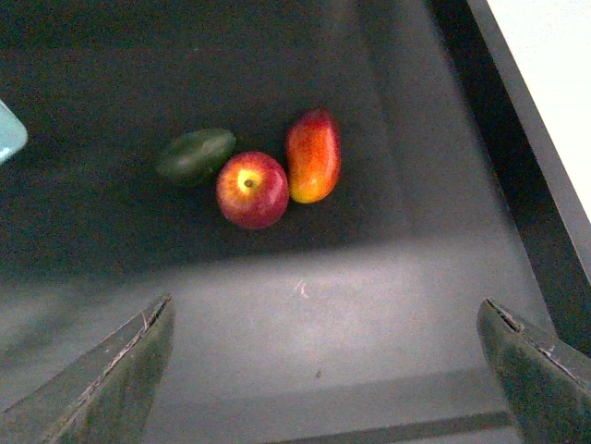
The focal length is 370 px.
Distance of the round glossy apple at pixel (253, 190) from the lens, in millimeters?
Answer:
The camera sees the round glossy apple at pixel (253, 190) at a depth of 363 mm.
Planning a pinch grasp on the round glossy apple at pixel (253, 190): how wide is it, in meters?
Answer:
The real-world width of the round glossy apple at pixel (253, 190) is close to 0.072 m.
